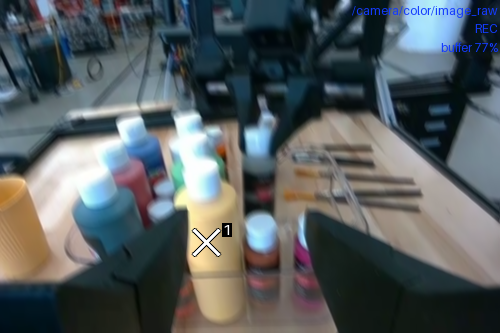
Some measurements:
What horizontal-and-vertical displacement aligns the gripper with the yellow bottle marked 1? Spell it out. twenty-one millimetres left and seventy-seven millimetres down
